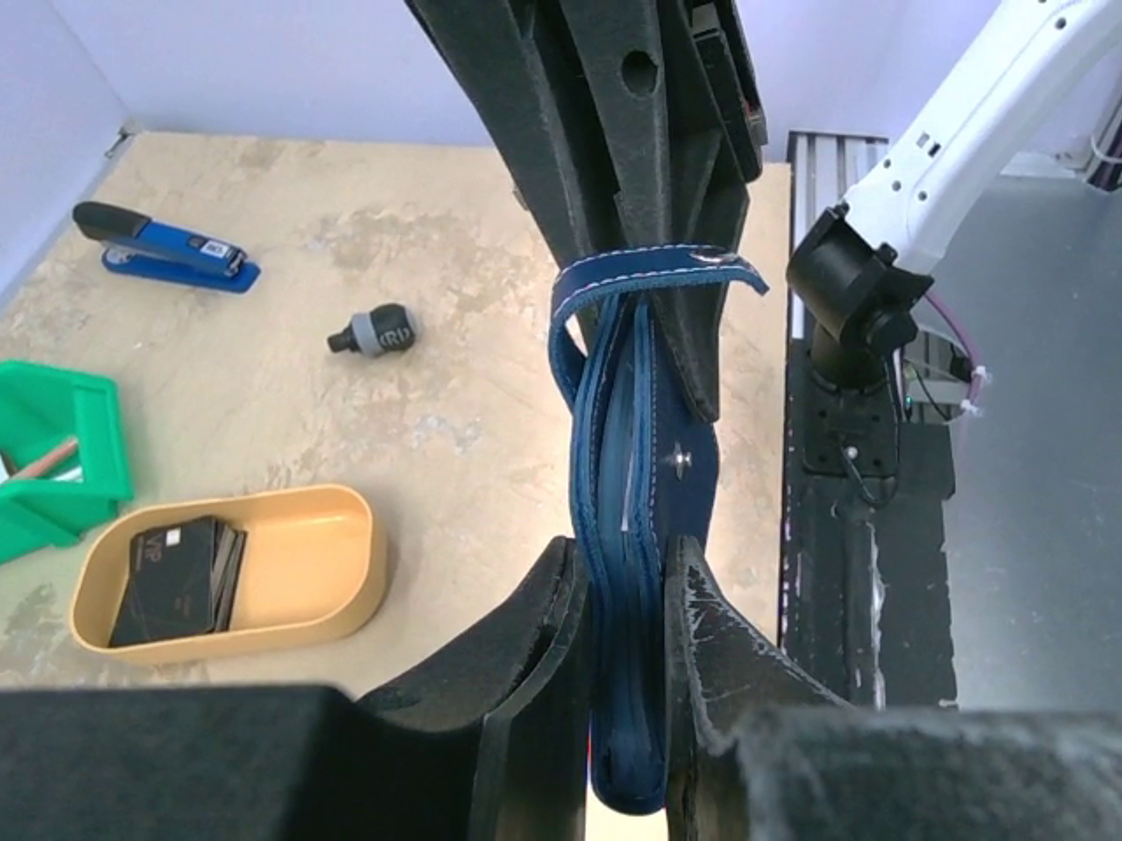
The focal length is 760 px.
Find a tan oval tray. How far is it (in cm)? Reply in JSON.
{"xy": [312, 577], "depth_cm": 52.4}
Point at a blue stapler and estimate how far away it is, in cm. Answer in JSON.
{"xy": [156, 253], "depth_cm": 66.1}
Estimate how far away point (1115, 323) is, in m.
0.64
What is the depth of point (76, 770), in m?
0.03
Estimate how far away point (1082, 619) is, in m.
0.50
